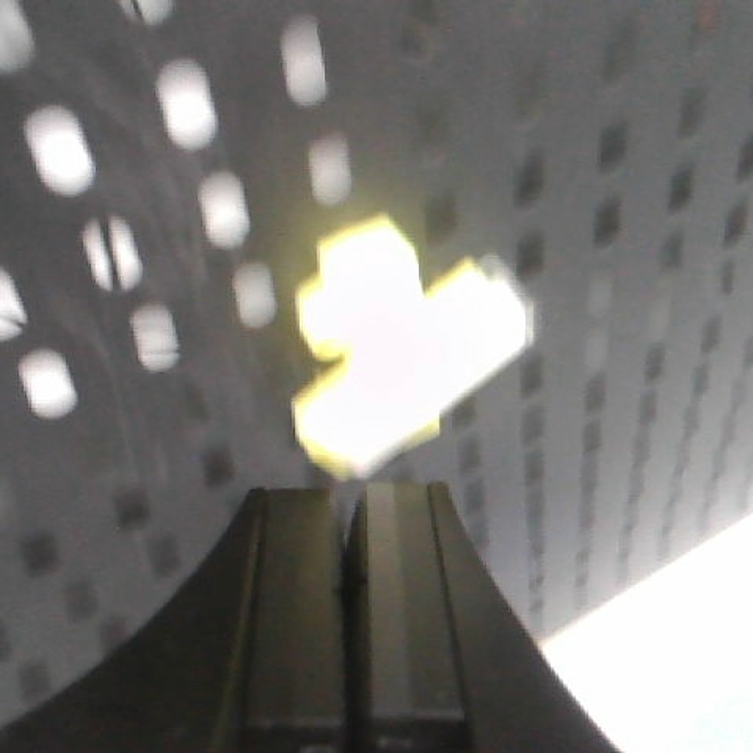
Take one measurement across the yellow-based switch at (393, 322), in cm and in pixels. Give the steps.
Real size ≈ 4.2 cm
Endpoints: (294, 414), (458, 263)
Size in the image = √((458 − 294)² + (414 − 263)²) = 223 px
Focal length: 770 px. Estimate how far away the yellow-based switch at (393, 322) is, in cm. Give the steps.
Depth = focal length × real size ÷ size in the image = 770 × 4.2 ÷ 223 = 14.5 cm
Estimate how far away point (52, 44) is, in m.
0.096
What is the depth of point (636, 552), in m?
0.249
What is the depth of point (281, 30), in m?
0.106
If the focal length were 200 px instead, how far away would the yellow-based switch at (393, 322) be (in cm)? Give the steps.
Depth = focal length × real size ÷ size in the image = 200 × 4.2 ÷ 223 = 3.8 cm
